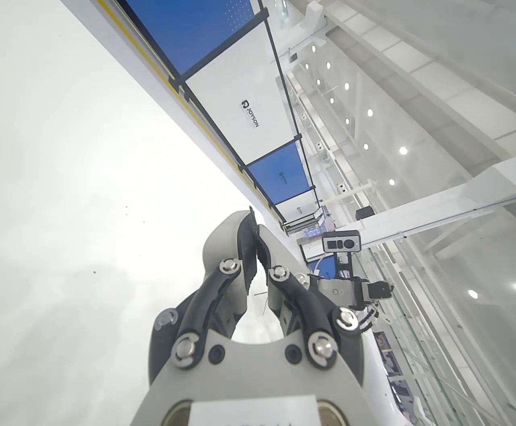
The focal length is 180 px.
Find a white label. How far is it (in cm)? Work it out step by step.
Location: (254, 412)
Endpoints: (190, 410), (317, 410)
Size in the image = 317 - 190 = 127 px
Physical size ~ 3.3 cm
Depth = focal length * physical size / size in the image = 180 * 3.3 / 127 = 4.7 cm
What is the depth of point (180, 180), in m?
0.369
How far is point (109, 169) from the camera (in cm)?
23.4
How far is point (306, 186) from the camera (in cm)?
357.3
